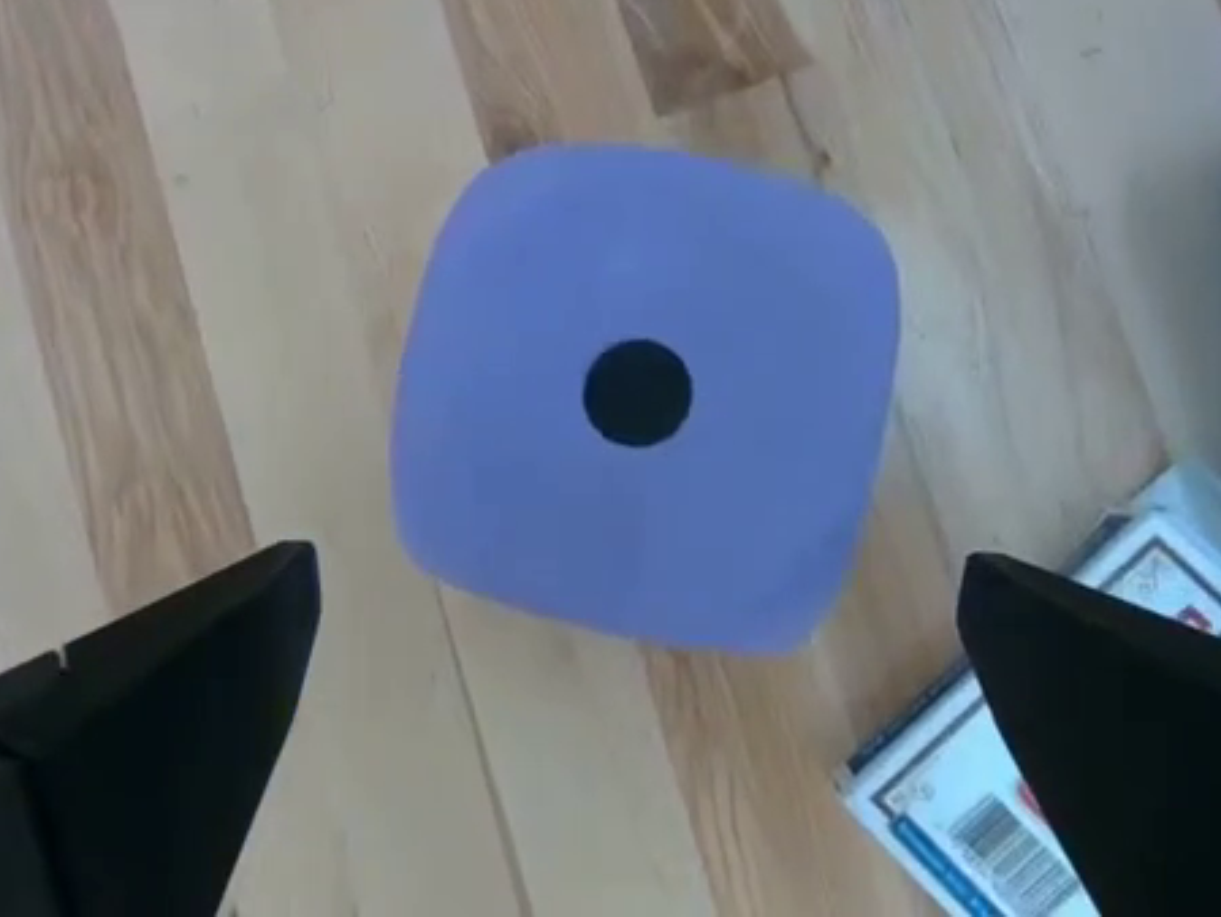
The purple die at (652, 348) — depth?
That's 13.7 cm.

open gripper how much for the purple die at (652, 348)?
It measures about 7.6 cm.

